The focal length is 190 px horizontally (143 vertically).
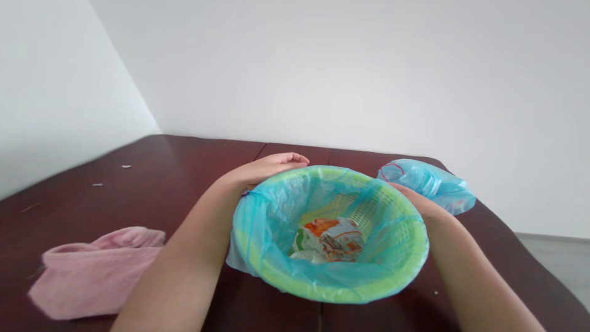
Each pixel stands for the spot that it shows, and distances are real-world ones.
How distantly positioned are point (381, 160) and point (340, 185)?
527 millimetres

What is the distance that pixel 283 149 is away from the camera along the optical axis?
86.4 cm

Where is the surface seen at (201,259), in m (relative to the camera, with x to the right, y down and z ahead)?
(-0.129, 0.174, 0.299)

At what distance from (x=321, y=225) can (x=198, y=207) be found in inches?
7.88

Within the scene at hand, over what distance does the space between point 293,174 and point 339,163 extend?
17.49 inches

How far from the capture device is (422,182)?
41.1 centimetres

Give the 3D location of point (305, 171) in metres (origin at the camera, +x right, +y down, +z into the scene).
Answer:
(0.021, 0.014, 0.376)

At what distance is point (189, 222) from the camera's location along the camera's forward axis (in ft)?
1.05

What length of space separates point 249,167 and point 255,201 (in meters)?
0.10

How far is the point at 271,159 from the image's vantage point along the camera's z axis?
38.7 centimetres

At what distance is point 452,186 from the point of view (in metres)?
0.41

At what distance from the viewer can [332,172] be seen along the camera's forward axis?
1.219ft

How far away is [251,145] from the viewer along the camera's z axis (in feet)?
2.93

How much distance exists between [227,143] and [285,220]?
692mm

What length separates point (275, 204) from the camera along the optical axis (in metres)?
0.32

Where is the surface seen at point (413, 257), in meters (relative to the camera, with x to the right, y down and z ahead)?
(0.140, 0.144, 0.217)

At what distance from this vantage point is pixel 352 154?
0.80m

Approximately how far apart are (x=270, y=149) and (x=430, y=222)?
2.298 ft
